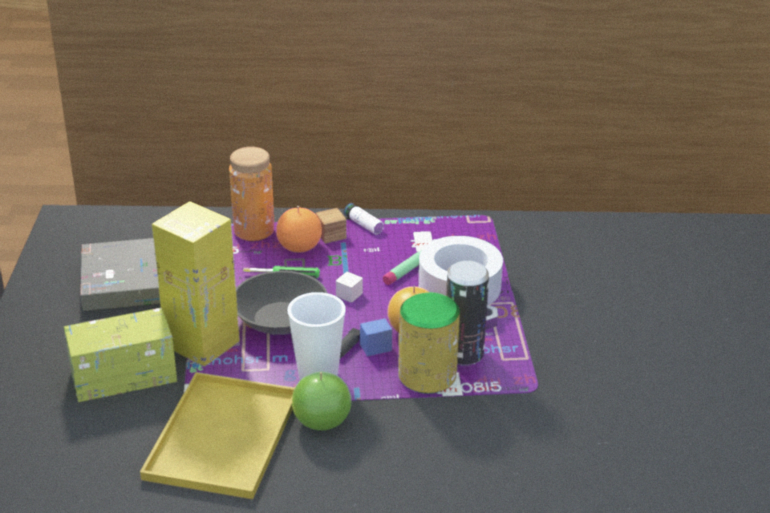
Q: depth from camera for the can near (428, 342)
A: Roughly 5.1 feet from the viewpoint.
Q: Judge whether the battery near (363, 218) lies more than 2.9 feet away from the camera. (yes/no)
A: Yes.
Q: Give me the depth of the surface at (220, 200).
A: 7.3 feet, roughly.
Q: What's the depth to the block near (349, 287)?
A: Estimated at 5.8 feet.
